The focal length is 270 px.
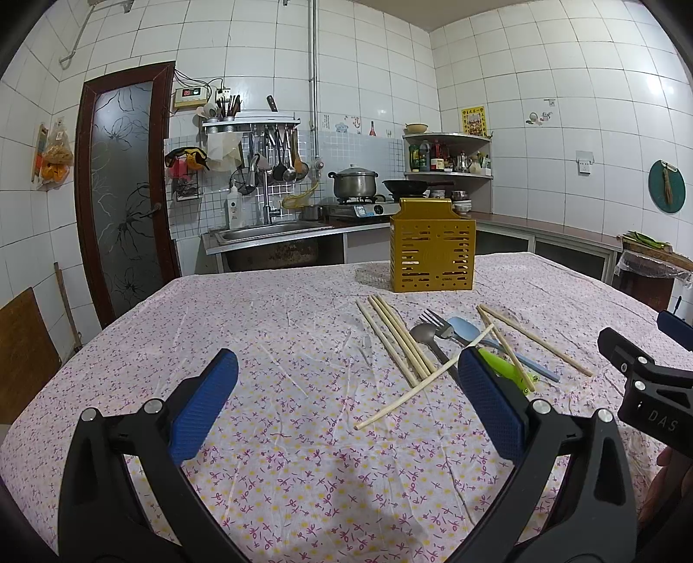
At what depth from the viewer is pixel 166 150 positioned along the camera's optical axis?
1.142 metres

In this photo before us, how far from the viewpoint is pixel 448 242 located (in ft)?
1.454

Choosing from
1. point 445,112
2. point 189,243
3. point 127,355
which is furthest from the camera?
point 445,112

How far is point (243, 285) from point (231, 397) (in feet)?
1.127

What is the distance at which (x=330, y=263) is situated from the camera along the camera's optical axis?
52.66 inches

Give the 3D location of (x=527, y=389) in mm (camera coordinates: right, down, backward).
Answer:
(180, 113, -203)

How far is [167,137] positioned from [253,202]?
2.264 ft

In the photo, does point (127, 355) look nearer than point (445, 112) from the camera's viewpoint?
Yes

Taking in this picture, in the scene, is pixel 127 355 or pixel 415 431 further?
pixel 127 355

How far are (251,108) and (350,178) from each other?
2.561ft

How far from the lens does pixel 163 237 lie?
127.4 centimetres

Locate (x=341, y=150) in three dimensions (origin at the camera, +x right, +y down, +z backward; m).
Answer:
(-0.036, -0.871, -1.726)

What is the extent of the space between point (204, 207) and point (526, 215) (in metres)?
2.260

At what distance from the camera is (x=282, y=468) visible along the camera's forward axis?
0.154m

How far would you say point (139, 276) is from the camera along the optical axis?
125.4 cm

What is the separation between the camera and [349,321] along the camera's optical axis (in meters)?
0.376

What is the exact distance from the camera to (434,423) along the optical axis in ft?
0.625

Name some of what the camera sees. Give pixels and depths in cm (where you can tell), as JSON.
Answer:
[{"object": "metal spoon", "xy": [422, 334], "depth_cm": 32.8}, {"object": "yellow slotted utensil holder", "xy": [432, 251], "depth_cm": 45.0}, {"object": "floral cloth", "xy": [260, 329], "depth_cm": 35.4}, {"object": "brown door", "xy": [121, 191]}]
